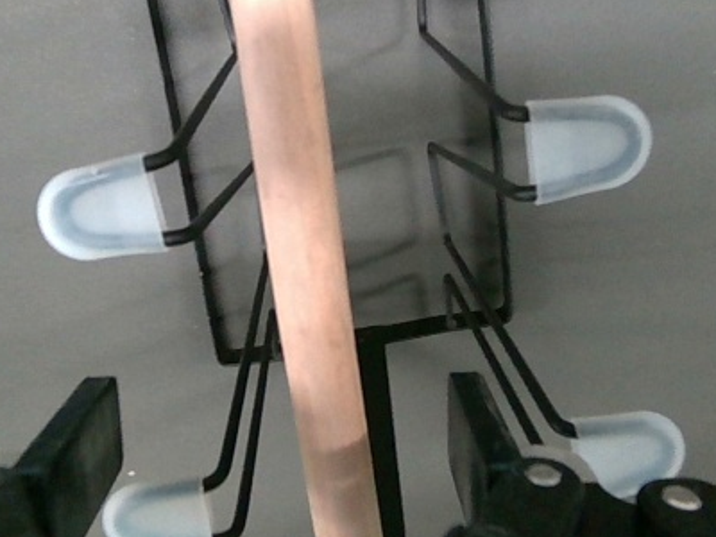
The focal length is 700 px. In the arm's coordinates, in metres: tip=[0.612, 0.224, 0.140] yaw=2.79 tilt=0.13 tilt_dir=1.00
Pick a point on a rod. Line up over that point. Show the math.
Rod: pixel (290, 144)
Going straight down, the gripper lands at: (314, 245)
Offset right in the image ≈ 0.008 m (measured parallel to the ground, though from here the point appears left of the landing spot)
Offset up in the image ≈ 0.075 m
Image right, in the arm's axes = (cos(yaw), sin(yaw)) = (cos(2.79), sin(2.79)) = (-0.939, 0.344)
Image up, in the arm's axes = (-sin(yaw), cos(yaw)) = (-0.344, -0.939)
Move = offset right * image right + offset up * image up = 0.008 * (-0.939, 0.344) + 0.075 * (-0.344, -0.939) = (-0.033, -0.068) m
Goal = tip + move = (0.612, 0.224) + (-0.033, -0.068) = (0.579, 0.156) m
Length of the move = sqrt((-0.033)^2 + (-0.068)^2) = 0.076 m
Lined up before the move (within 0.02 m)? 0.076 >= 0.02, so no
